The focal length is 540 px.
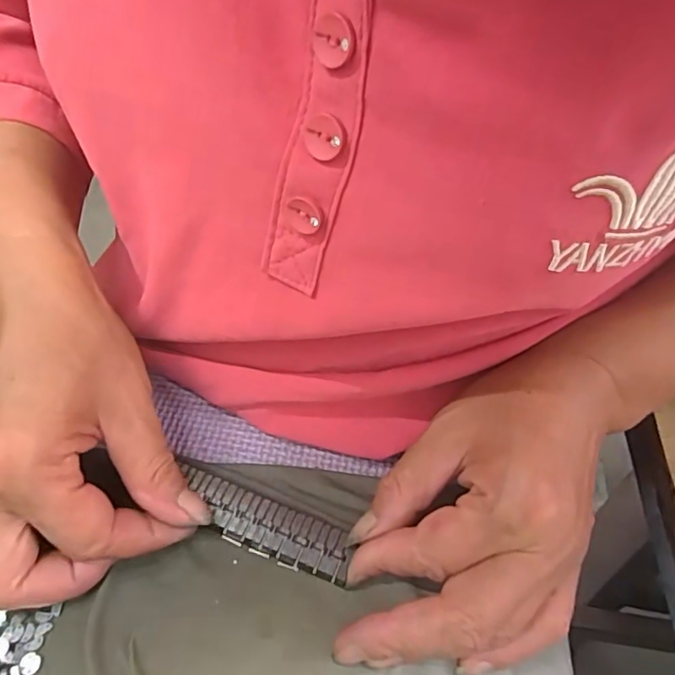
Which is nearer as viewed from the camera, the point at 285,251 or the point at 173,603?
the point at 285,251

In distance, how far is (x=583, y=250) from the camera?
14.3 centimetres

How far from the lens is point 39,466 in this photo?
0.571 feet

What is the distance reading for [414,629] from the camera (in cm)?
17.9

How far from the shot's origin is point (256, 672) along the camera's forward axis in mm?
197

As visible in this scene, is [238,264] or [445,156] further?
[238,264]

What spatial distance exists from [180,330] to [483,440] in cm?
13.2

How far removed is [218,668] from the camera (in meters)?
0.20

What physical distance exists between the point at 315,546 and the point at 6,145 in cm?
21.1

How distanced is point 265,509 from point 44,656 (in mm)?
92

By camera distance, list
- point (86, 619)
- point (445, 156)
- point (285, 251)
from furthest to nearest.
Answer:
point (86, 619), point (285, 251), point (445, 156)

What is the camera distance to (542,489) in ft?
0.58

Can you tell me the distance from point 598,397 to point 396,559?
101mm

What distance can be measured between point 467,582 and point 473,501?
1.08 inches

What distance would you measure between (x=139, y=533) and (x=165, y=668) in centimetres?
4.8

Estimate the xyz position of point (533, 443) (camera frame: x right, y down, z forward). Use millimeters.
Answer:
(68, 36, 187)

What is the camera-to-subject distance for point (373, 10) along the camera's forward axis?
0.425 feet

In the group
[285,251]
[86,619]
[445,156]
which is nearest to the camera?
[445,156]

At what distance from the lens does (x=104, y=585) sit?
208mm

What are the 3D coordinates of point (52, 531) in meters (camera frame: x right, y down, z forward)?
(-0.096, 0.065, 0.183)

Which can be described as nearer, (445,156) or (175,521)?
(445,156)

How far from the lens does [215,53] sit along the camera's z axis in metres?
0.15

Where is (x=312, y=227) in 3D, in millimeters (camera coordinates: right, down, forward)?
(-8, -34, 168)
